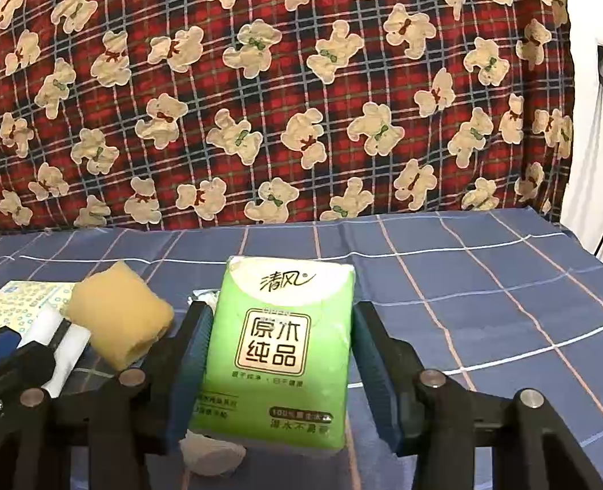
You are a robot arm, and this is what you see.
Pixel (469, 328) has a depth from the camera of 25.7 cm.
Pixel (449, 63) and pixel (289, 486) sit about 47.8 cm from each other.
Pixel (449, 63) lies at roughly 39.0 cm from the camera.
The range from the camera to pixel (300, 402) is 9.8 cm.
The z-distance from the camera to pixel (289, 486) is 15.1 cm.
